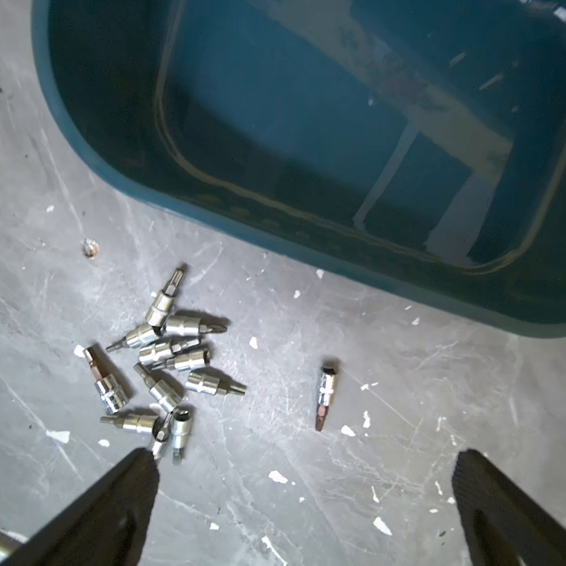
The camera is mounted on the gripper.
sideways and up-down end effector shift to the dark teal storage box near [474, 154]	9.7 centimeters right, 6.8 centimeters up
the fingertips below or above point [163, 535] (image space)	above
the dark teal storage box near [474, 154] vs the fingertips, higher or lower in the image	higher
